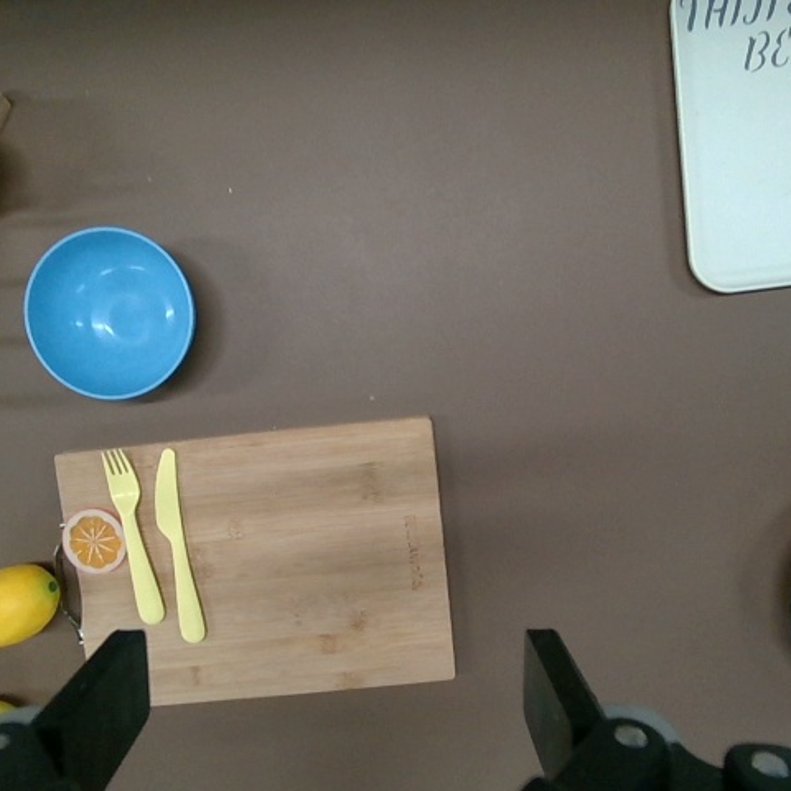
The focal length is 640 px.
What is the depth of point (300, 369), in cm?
55.6
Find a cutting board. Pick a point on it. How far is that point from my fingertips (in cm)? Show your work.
Where the fingertips would meet: pixel (337, 644), depth ≈ 16.4 cm
Cutting board: pixel (312, 523), depth ≈ 55.6 cm
Forward = object depth - fingertip depth = 55.6 - 16.4 = 39.2 cm
Right of the fingertips ≈ -4.6 cm
Down from the fingertips ≈ 4.3 cm
Straight-line distance = √(forward² + right² + down²) = √(39.2² + (-4.6)² + 4.3²) = 39.7 cm
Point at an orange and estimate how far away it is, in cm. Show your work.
Location: (93, 539)
Edge pixels: (93, 510), (93, 572)
Size in the image = 572 - 510 = 62 px
Real size ≈ 5.6 cm
Distance from the camera = focal length × real size / size in the image = 640 × 5.6 / 62 = 57.8 cm
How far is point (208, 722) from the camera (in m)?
0.586
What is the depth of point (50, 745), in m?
0.111
